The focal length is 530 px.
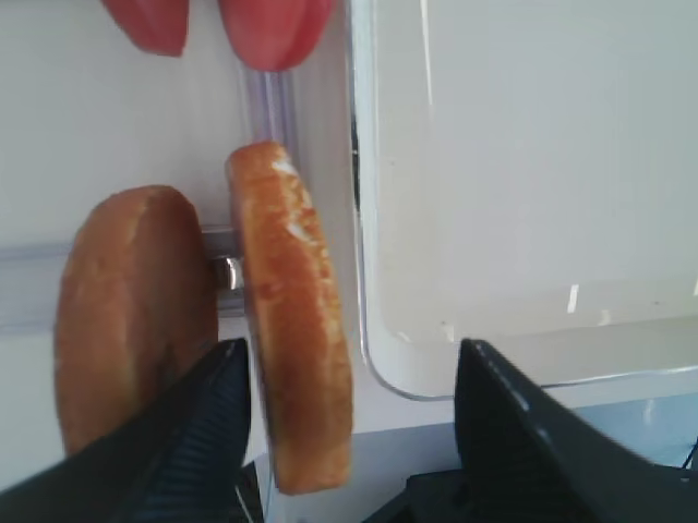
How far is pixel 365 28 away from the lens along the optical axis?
0.171 meters

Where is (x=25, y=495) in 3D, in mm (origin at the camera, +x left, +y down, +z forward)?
(38, 30, 62)

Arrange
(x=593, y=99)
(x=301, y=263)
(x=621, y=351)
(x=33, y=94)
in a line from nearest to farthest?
(x=301, y=263) → (x=33, y=94) → (x=593, y=99) → (x=621, y=351)

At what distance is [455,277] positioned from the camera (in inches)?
8.58

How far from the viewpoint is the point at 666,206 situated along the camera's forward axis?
0.705 ft

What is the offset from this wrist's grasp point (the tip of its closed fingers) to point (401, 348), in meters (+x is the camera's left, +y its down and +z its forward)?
(-0.020, 0.018, 0.102)

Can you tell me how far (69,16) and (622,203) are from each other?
207 mm

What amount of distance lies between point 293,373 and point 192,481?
0.099 feet

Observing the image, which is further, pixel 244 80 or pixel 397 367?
pixel 397 367

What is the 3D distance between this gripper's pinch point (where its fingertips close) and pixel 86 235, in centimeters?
6.7

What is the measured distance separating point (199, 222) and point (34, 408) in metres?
0.112

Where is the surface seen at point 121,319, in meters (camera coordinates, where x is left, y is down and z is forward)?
(0.047, 0.017, 0.111)

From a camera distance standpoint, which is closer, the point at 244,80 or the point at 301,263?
the point at 301,263

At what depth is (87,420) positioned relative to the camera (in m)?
0.108

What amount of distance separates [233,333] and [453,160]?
109 mm

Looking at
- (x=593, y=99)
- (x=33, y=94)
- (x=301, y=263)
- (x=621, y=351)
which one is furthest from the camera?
(x=621, y=351)

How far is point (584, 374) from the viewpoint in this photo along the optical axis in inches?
8.54

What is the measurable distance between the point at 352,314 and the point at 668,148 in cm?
13.7

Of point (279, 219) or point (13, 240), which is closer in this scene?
point (279, 219)

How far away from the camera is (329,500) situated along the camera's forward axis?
531mm

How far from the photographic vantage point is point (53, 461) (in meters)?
0.228

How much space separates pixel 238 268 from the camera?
0.662 feet

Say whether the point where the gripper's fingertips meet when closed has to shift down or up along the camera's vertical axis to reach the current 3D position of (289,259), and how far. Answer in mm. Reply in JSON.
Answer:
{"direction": "up", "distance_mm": 23}

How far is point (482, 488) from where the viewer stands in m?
0.101

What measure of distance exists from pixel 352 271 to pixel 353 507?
1.361 feet

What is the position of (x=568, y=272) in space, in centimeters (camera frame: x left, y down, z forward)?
(-9.0, 1.5, 22.2)

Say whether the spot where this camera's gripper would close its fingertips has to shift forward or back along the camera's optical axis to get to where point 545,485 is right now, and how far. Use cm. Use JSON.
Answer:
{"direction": "back", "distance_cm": 5.0}
